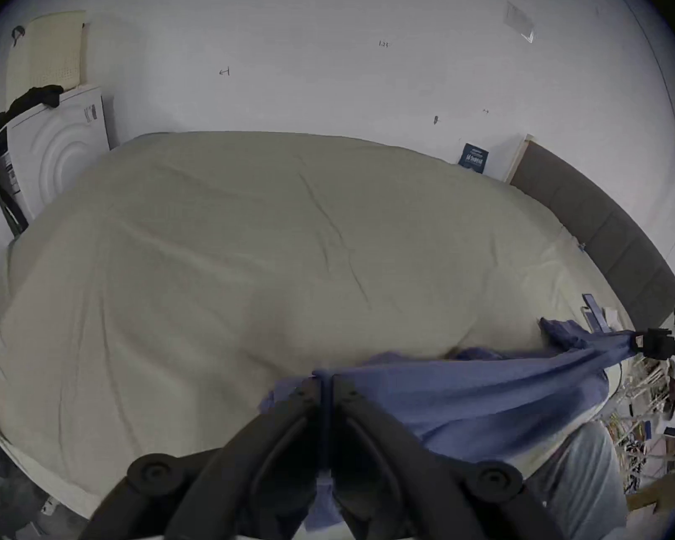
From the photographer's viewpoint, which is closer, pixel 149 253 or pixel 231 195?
pixel 149 253

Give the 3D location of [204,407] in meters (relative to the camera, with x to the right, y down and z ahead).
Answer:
(-0.124, 0.128, 0.174)

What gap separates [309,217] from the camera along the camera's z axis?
0.41 m

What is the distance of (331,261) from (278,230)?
0.341ft

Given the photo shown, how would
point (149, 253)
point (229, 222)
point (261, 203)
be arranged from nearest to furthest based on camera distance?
point (149, 253), point (229, 222), point (261, 203)

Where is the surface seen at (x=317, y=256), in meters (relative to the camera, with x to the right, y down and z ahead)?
(-0.028, -0.019, 0.337)

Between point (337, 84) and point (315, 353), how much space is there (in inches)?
41.67

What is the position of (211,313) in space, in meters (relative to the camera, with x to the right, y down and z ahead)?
(-0.143, 0.049, 0.244)

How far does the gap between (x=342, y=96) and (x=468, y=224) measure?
0.78 m

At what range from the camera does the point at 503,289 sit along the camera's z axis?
379mm

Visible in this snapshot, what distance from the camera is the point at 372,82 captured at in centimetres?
82.3

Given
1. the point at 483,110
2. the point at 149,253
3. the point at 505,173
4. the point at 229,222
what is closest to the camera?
the point at 149,253

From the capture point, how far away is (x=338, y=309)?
0.28 metres

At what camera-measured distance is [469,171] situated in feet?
3.28

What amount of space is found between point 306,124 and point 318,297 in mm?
951

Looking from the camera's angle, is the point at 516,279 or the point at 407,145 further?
the point at 407,145

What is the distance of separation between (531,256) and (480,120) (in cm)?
89.1

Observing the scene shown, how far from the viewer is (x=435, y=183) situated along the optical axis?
0.70m

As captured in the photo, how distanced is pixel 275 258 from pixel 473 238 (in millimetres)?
431

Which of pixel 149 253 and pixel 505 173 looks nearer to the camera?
pixel 149 253

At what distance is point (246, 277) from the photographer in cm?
28.8

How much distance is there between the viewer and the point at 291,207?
41.7 cm

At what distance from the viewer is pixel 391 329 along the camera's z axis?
0.894 feet
